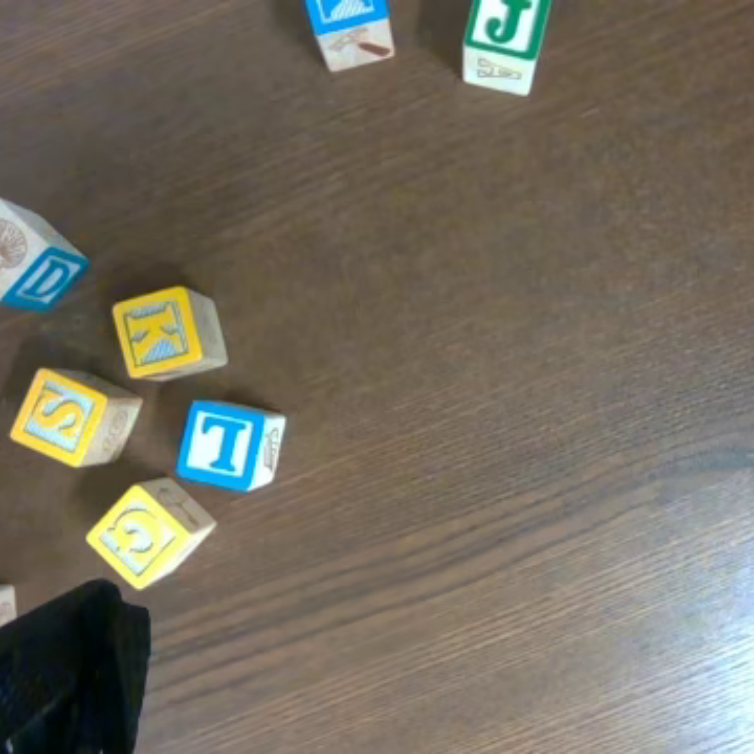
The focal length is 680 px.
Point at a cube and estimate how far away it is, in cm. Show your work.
Pixel: (76, 415)
Edge pixels: (57, 460), (94, 378)
Size in pixels = √((94 - 57)² + (460 - 378)²) = 90 px
Physical size ≈ 3.5 cm
Depth = focal length × physical size / size in pixels = 680 × 3.5 / 90 = 26.4 cm
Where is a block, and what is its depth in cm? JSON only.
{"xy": [26, 262], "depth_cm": 26.6}
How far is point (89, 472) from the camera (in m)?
0.294
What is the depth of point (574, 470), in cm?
29.2
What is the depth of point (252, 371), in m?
0.295
